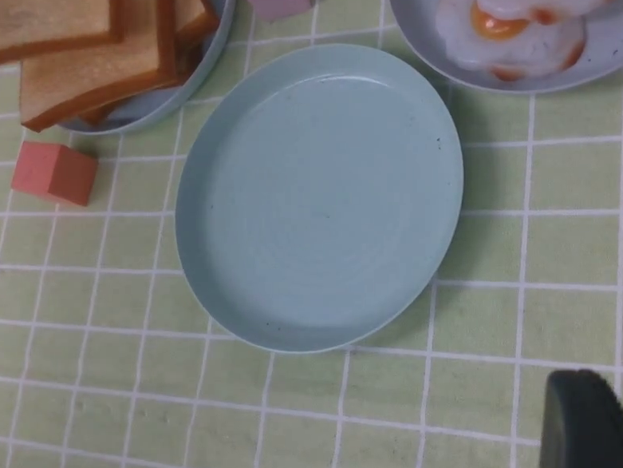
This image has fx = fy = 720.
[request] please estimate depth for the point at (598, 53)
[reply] about 37.8 cm
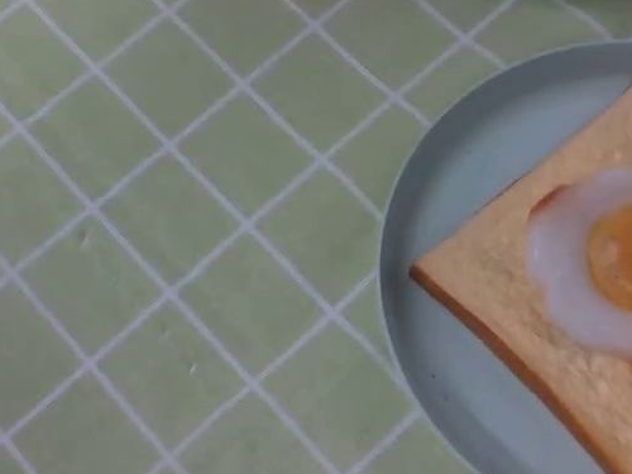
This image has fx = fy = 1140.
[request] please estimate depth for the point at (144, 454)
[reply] about 40.9 cm
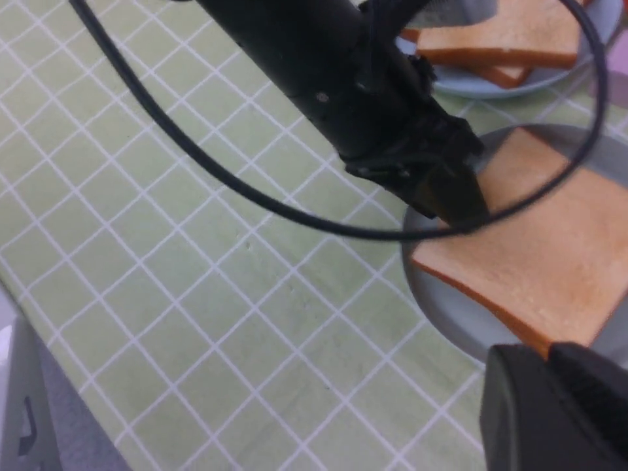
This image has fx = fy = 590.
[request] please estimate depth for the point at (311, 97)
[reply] about 30.7 cm
